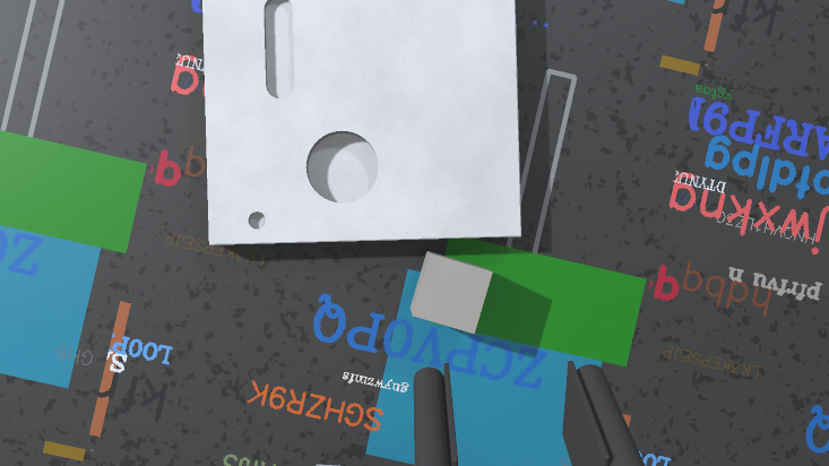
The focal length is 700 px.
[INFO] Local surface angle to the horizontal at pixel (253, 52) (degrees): 0
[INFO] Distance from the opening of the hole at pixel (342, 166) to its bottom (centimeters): 0.9
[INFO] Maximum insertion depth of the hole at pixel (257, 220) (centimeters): 0.4
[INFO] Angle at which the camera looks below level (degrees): 88
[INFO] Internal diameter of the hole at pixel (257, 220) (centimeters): 0.8
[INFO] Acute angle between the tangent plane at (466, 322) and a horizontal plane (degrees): 0
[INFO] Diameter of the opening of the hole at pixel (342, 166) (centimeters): 3.4
